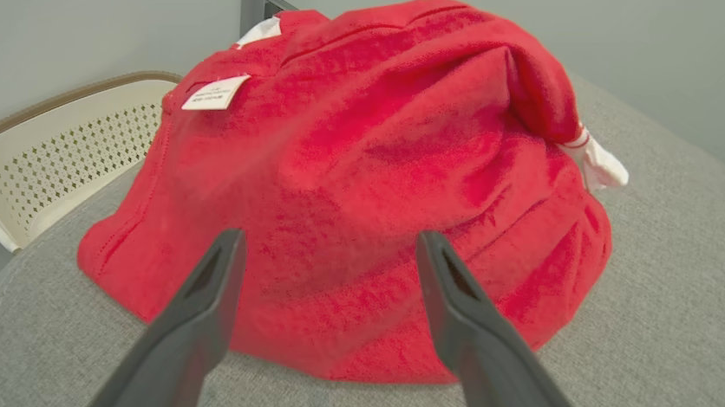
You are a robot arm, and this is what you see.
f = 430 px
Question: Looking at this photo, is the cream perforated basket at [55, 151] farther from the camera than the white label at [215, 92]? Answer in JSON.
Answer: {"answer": true}

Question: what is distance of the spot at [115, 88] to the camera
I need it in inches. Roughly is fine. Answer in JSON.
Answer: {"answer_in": 21}

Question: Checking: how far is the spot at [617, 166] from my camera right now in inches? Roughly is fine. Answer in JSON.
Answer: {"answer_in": 9}

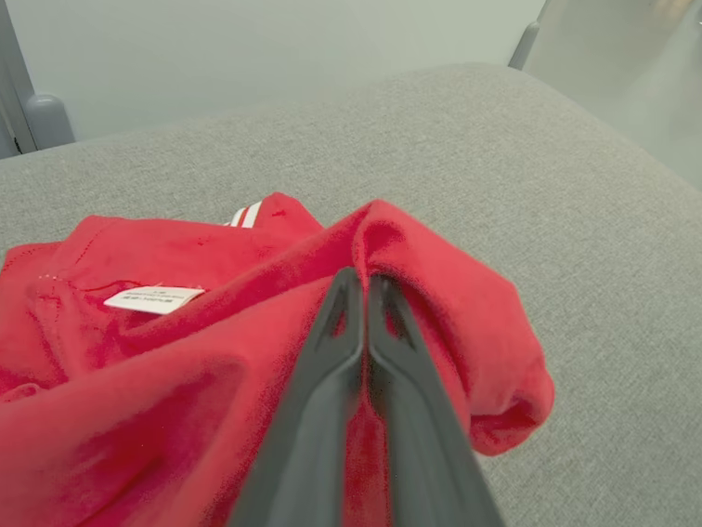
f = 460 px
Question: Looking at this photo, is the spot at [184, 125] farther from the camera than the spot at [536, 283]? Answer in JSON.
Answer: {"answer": true}

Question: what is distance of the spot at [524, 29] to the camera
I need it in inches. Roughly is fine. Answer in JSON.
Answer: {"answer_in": 40}

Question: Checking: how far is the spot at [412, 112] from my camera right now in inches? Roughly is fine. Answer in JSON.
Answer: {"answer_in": 16}

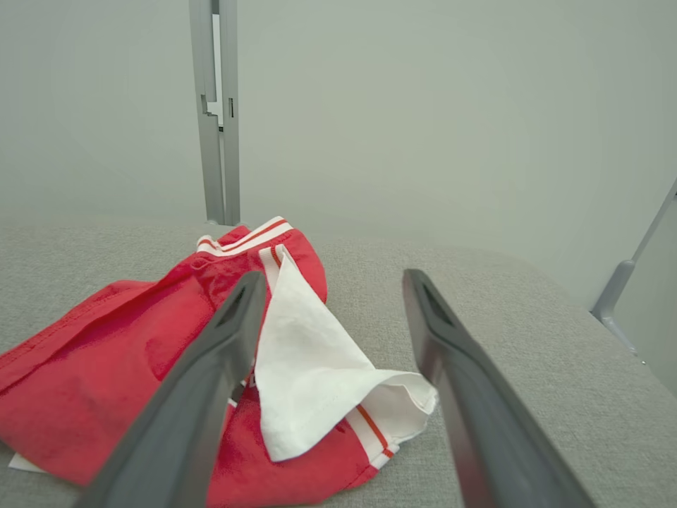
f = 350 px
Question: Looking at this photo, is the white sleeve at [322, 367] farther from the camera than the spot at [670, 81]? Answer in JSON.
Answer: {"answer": false}

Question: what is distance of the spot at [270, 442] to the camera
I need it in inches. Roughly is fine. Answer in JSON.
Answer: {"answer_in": 7}

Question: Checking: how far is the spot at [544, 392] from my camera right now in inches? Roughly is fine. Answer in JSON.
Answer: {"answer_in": 11}

